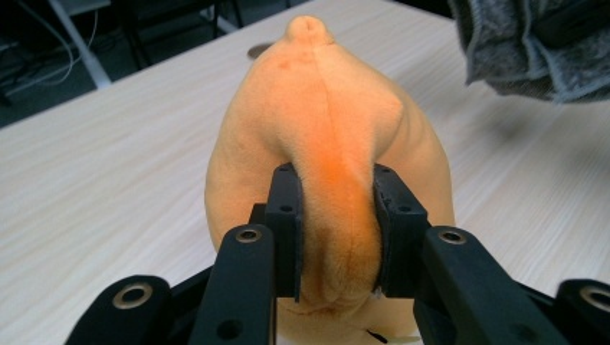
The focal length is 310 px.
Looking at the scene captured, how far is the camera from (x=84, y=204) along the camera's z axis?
0.893ft

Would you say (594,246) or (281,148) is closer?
(281,148)

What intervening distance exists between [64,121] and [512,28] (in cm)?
45.2

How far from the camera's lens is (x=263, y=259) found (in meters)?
0.061

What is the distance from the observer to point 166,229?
25.2 cm

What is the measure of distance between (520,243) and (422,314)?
0.203m

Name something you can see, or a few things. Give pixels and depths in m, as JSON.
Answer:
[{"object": "orange plush toy", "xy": [324, 144], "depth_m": 0.095}]

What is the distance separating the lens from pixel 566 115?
0.315m

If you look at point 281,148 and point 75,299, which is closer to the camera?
point 281,148

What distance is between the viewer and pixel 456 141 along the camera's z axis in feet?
0.982

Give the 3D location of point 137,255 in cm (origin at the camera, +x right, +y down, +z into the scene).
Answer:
(-12.9, 6.3, 23.8)

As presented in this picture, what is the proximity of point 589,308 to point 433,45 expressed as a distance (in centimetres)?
43.6

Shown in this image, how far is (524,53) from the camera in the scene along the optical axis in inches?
9.50

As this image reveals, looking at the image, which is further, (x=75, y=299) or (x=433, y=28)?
(x=433, y=28)

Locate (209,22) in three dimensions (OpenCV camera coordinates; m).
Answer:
(-0.573, -0.901, 1.857)

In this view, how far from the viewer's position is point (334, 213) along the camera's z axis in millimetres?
90

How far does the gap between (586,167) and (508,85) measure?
0.101 meters

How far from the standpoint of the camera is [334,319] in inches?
4.27
